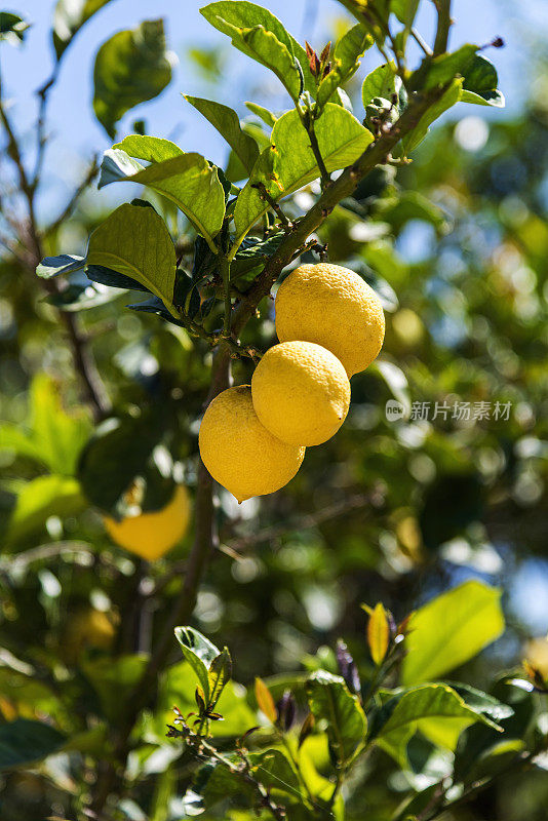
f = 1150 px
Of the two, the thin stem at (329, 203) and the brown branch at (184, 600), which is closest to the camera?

The thin stem

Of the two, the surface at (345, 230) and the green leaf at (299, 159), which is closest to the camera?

The green leaf at (299, 159)

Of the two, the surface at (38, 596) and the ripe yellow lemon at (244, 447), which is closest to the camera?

The ripe yellow lemon at (244, 447)

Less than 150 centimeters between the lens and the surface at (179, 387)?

Yes

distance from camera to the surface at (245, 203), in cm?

Roughly 67.6 centimeters

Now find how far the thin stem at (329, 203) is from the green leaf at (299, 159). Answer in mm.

Roughly 46 millimeters

